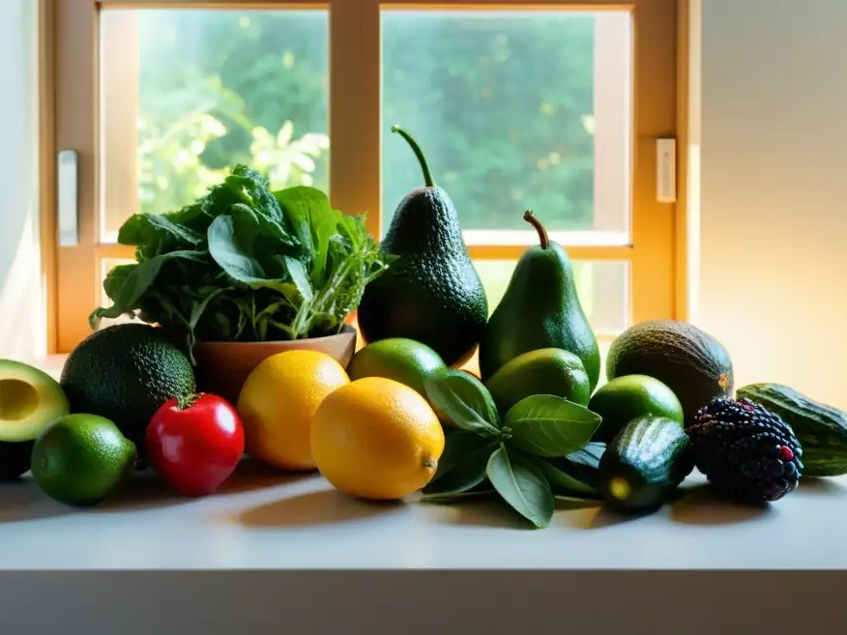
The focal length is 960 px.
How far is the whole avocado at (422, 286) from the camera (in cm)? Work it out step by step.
Opposite edges: (444, 191), (445, 363)
Real size ≈ 16.5 cm
Size in pixels = √((445 − 444)² + (363 − 191)²) = 172 px
Distance = focal length × real size / size in pixels = 960 × 16.5 / 172 = 92.1 cm
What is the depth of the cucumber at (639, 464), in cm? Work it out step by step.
Opposite edges: (645, 415), (645, 512)
Real size ≈ 6.8 cm
Size in pixels = 512 − 415 = 97 px
Distance = focal length × real size / size in pixels = 960 × 6.8 / 97 = 67.3 cm
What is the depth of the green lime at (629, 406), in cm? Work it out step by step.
Opposite edges: (591, 439), (684, 416)
Real size ≈ 7.6 cm
Size in pixels = √((684 − 591)² + (439 − 416)²) = 96 px
Distance = focal length × real size / size in pixels = 960 × 7.6 / 96 = 76.0 cm
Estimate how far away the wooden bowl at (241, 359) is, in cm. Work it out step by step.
Opposite edges: (195, 371), (354, 353)
Real size ≈ 13.4 cm
Size in pixels = √((354 − 195)² + (371 − 353)²) = 160 px
Distance = focal length × real size / size in pixels = 960 × 13.4 / 160 = 80.4 cm
